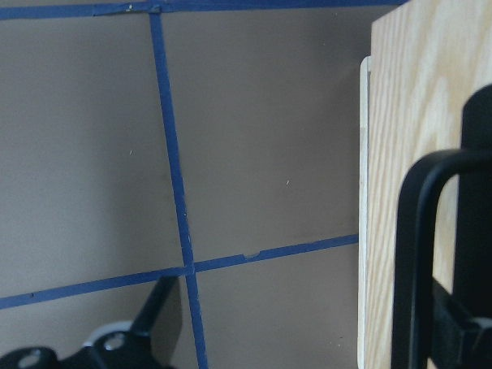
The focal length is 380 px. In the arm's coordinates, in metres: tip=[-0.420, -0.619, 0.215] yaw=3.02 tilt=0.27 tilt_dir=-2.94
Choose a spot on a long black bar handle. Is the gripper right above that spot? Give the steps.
Long black bar handle: at (430, 174)
Where the gripper would land: (227, 208)
Error right in the image ~ 0.034 m
Error up in the image ~ 0.049 m
Image right, in the arm's axes = (cos(yaw), sin(yaw)) = (cos(3.02), sin(3.02)) = (-0.993, 0.121)
Image up, in the arm's axes = (-sin(yaw), cos(yaw)) = (-0.121, -0.993)
Move = error right * image right + error up * image up = 0.034 * (-0.993, 0.121) + 0.049 * (-0.121, -0.993) = (-0.040, -0.045) m
Goal = tip + move = (-0.420, -0.619) + (-0.040, -0.045) = (-0.460, -0.664) m
Distance to move = sqrt((-0.040)**2 + (-0.045)**2) = 0.060 m
Lined up (within 0.02 m)? 0.060 >= 0.02, so no
